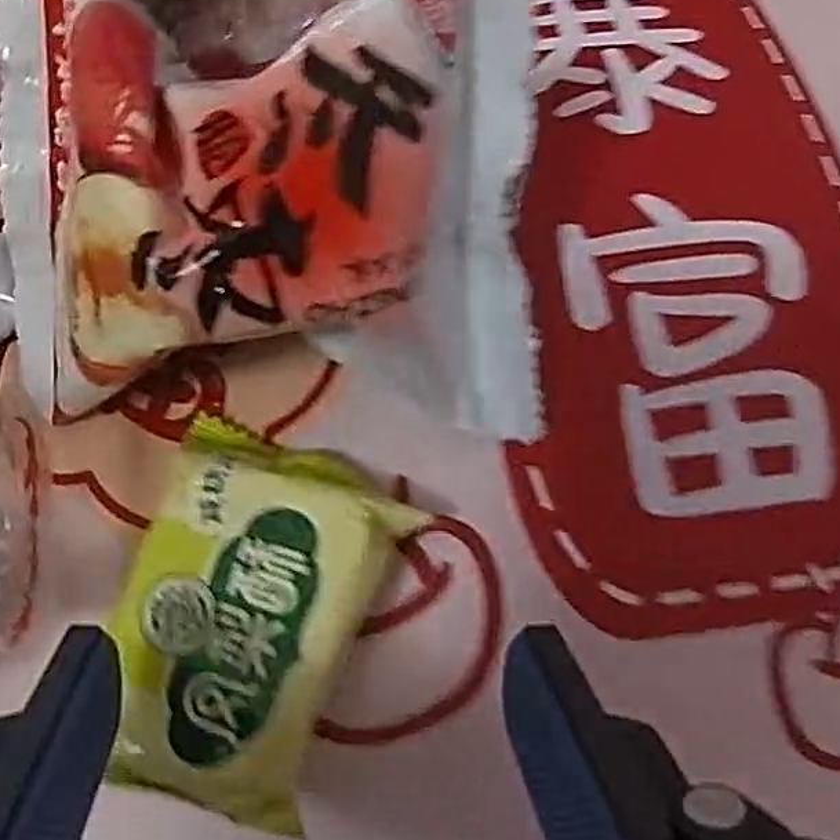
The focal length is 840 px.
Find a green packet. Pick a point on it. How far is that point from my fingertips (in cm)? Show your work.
Where the fingertips would meet: pixel (317, 654), depth ≈ 12.9 cm
Green packet: pixel (265, 553), depth ≈ 13.7 cm
Forward = object depth − fingertip depth = 13.7 − 12.9 = 0.8 cm
Right of the fingertips ≈ -0.8 cm
Down from the fingertips ≈ -1.5 cm
Straight-line distance = √(forward² + right² + down²) = √(0.8² + (-0.8)² + (-1.5)²) = 1.9 cm
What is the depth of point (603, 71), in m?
0.184
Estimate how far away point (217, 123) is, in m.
0.119
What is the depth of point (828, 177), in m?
0.164
